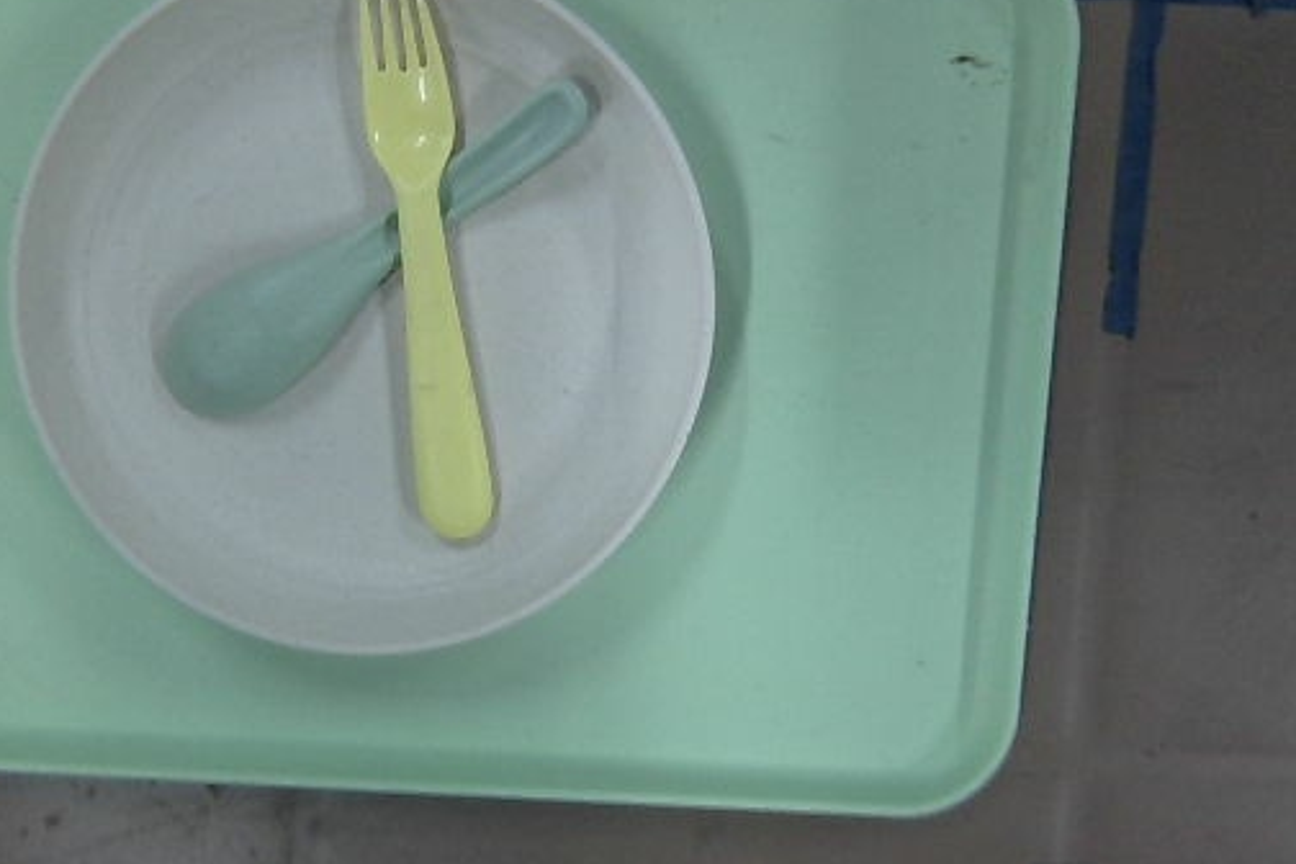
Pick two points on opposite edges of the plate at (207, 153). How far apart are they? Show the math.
True span ≈ 19.8 cm
Edge pixels: (14, 297), (713, 297)
Apparent span = 713 − 14 = 699 px
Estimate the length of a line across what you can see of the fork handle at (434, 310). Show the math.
True span ≈ 10.4 cm
Edge pixels: (421, 187), (460, 537)
Apparent span = √((460 − 421)² + (537 − 187)²) = 352 px
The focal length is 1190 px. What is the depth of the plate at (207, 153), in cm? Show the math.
Distance from the camera = focal length × true span / apparent span = 1190 × 19.8 / 699 = 33.7 cm
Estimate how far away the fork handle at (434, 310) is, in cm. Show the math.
Distance from the camera = focal length × true span / apparent span = 1190 × 10.4 / 352 = 35.2 cm
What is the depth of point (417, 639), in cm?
35.3
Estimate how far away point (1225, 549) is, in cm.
37.1
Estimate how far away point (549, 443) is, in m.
0.364
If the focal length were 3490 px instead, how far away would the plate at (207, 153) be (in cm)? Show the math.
Distance from the camera = focal length × true span / apparent span = 3490 × 19.8 / 699 = 98.9 cm
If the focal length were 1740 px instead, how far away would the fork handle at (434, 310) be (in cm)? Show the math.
Distance from the camera = focal length × true span / apparent span = 1740 × 10.4 / 352 = 51.4 cm
